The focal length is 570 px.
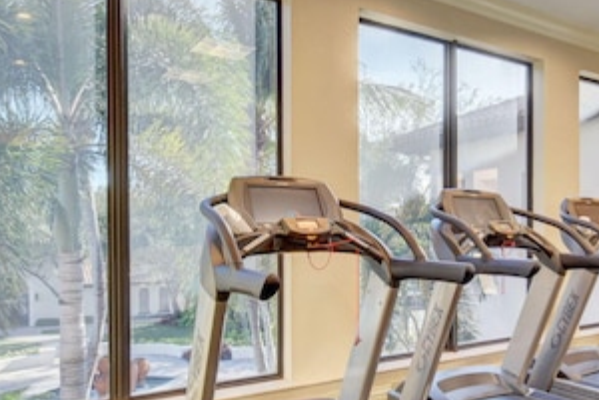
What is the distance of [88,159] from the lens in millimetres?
3576

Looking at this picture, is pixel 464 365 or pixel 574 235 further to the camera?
pixel 464 365

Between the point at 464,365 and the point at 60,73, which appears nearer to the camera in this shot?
the point at 60,73

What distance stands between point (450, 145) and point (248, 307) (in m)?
2.13

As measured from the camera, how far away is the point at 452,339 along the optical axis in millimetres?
4607

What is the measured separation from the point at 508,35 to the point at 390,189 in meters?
1.83

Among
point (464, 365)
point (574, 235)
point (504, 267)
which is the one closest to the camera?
point (504, 267)

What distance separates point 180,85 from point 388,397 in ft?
8.04

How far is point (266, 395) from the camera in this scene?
143 inches

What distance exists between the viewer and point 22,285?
11.2ft

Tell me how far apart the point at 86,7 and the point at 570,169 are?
406 centimetres

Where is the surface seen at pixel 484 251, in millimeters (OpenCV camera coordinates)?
(1053, 288, 3102)

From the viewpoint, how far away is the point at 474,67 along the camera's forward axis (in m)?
4.99

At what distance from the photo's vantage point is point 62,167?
353cm

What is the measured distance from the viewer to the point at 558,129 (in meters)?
5.08

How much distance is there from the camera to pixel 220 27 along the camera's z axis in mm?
4014

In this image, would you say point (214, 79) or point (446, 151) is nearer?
point (214, 79)

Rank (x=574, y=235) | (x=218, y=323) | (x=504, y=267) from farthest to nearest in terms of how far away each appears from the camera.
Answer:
(x=574, y=235) > (x=504, y=267) > (x=218, y=323)

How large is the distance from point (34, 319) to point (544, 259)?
2.98m

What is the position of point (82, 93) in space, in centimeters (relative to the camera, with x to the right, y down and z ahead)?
(-115, -58, 360)

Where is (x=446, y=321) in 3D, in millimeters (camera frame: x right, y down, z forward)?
(872, 714, 3243)

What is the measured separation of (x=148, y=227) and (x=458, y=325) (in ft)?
8.46

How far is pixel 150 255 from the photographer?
368cm
